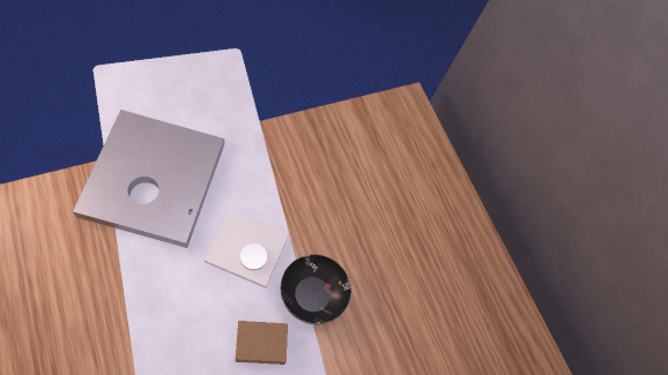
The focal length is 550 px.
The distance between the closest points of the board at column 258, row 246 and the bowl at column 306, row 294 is 2.5 cm.
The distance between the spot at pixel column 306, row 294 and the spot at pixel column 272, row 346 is 10.7 cm.
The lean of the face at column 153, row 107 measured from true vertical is 90 deg.
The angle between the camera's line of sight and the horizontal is 62 deg.
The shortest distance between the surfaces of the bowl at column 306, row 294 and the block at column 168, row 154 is 16.4 cm.
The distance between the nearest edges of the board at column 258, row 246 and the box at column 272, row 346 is 6.1 cm.
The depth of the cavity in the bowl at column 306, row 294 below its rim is 3.5 cm.
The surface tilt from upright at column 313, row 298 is 90 deg.
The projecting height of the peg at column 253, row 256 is 0.9 cm.
